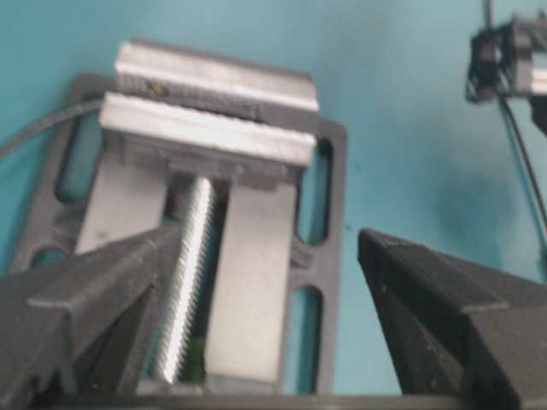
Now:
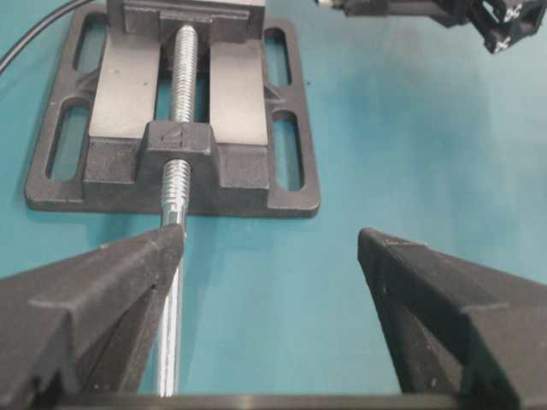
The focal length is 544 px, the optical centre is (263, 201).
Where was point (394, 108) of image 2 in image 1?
hidden
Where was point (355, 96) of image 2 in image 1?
hidden
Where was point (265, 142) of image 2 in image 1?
[274, 376]
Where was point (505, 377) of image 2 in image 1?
on the gripper
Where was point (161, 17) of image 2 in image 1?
[171, 166]
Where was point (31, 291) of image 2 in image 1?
on the gripper
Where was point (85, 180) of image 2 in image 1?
out of view
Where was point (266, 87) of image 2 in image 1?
[291, 259]
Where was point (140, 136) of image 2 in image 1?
hidden
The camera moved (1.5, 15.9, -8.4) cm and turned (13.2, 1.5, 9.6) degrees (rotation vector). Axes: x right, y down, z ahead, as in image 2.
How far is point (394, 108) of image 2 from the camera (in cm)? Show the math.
In image 1: hidden, so can't triangulate
Depth: about 37.2 cm
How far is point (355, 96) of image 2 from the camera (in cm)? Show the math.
In image 1: hidden, so can't triangulate
Depth: about 37.5 cm
